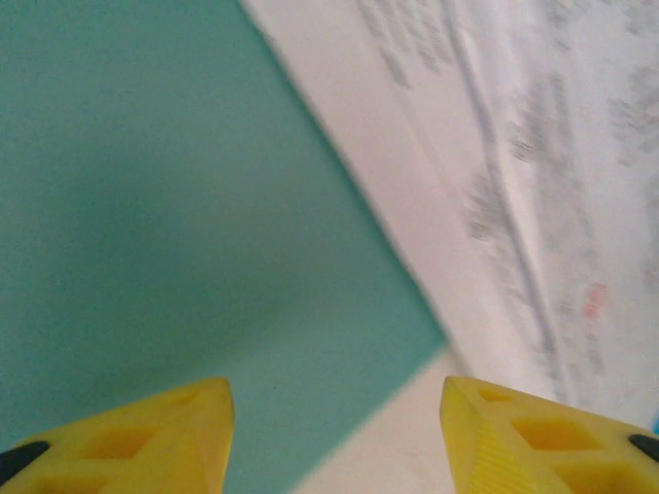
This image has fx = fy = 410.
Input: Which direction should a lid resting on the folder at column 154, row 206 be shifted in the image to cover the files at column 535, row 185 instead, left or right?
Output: right
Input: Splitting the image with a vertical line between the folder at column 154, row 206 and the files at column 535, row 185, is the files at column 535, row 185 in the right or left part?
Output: right
